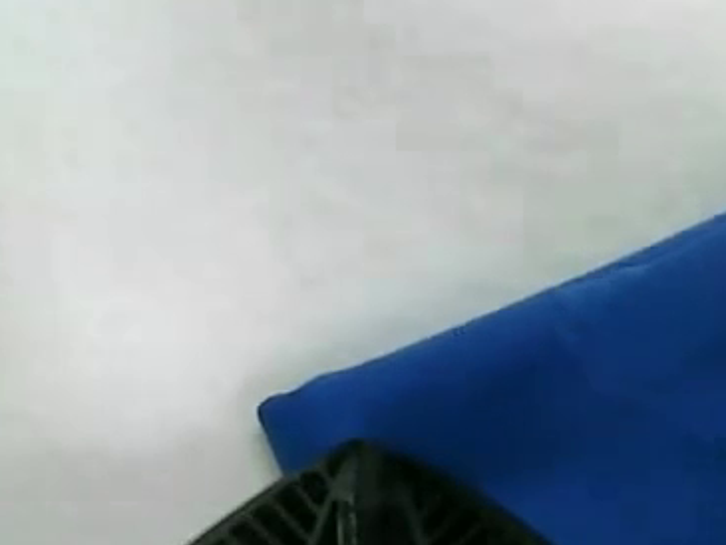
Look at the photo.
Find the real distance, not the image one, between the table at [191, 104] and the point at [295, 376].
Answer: 4.6cm
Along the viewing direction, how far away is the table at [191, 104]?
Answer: 14.6cm
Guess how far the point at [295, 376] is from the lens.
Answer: 14.2cm
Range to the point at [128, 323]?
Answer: 14.6cm
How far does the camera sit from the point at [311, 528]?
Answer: 11.3cm
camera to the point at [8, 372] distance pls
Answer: 14.9cm
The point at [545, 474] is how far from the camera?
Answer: 13.3cm
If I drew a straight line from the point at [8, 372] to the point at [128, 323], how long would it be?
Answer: 2.1cm
